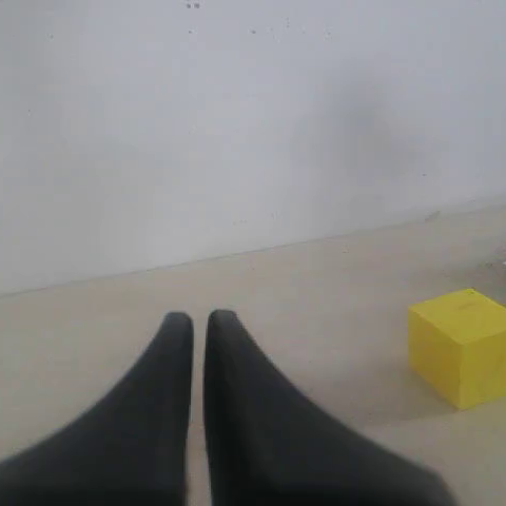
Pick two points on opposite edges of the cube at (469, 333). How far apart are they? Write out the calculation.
Real span: about 9.4 cm
Edge pixels: (469, 289), (469, 407)
Span in the image = 407 - 289 = 118 px
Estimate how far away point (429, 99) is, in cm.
65.3
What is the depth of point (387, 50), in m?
0.618
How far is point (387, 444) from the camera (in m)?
0.377
